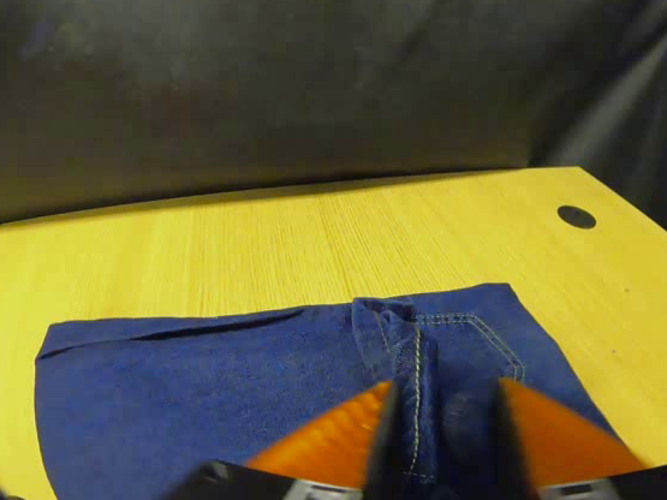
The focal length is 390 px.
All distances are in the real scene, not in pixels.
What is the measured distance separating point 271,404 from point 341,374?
50 millimetres

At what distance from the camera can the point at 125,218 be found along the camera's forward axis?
405 mm

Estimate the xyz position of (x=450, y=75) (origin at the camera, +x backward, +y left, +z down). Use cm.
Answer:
(-38.2, -12.1, -22.7)

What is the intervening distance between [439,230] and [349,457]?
33.8cm

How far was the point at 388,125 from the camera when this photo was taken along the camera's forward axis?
1.373ft

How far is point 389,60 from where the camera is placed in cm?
35.6

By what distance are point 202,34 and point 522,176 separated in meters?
0.460

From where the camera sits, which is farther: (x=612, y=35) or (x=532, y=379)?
(x=612, y=35)

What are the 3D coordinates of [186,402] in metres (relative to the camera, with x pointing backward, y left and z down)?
(-0.223, 0.103, 0.109)

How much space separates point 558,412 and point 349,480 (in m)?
0.071

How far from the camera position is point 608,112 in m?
0.478

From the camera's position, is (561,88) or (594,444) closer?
(594,444)

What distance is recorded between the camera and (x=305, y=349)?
249 millimetres

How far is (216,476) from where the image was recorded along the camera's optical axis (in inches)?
2.95

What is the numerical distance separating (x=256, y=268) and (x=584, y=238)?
36.3 centimetres

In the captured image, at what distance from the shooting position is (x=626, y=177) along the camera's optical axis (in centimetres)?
57.6

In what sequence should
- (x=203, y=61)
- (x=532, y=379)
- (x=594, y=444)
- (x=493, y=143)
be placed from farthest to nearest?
(x=493, y=143)
(x=203, y=61)
(x=532, y=379)
(x=594, y=444)

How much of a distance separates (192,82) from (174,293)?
0.730 ft

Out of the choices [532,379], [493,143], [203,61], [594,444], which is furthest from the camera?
[493,143]

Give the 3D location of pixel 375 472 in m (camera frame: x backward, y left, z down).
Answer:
(-0.082, -0.006, 0.064)

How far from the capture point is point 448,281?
13.31 inches

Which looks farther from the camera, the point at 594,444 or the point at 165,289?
the point at 165,289

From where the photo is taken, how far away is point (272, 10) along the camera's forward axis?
29.2cm
